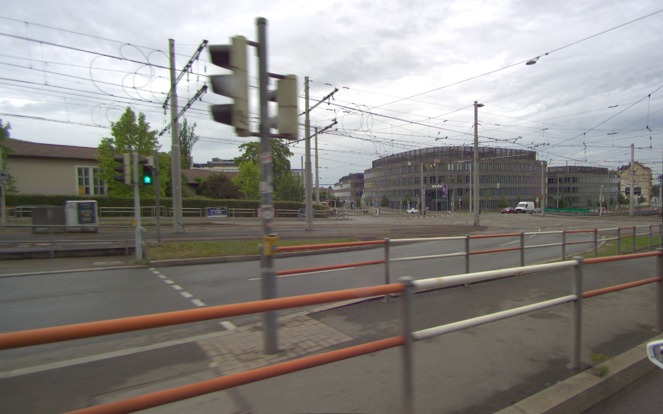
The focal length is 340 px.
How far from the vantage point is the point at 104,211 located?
3039 cm

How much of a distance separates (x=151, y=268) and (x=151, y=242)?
2.49 meters

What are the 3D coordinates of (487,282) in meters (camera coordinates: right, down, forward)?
(3.14, 1.44, 6.97)

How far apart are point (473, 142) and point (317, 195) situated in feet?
79.9

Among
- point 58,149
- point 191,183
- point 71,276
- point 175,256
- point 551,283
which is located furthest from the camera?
point 191,183

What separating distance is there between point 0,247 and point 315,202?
34657 millimetres

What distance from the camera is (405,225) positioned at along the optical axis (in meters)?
25.4

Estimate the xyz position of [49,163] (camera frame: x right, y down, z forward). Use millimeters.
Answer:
(-34220, -5370, 40962)

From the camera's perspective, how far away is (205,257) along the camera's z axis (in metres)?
10.3

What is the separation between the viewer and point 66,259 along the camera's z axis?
30.8ft

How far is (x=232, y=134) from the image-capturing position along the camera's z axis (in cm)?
317

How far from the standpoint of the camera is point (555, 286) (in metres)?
6.53

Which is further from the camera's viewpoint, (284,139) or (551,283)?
(551,283)

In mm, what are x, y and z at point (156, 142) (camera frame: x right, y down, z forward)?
(-18704, -6823, 35832)

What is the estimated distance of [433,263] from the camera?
10.0 metres

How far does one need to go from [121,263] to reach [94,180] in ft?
164

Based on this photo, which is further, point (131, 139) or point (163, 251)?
point (131, 139)

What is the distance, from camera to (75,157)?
42.7m

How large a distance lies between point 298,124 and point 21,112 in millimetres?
19969

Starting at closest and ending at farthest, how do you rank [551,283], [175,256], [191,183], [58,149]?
[551,283] < [175,256] < [58,149] < [191,183]

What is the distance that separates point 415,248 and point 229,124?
11.5 metres

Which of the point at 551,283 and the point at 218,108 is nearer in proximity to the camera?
the point at 218,108

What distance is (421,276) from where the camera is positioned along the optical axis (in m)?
8.07
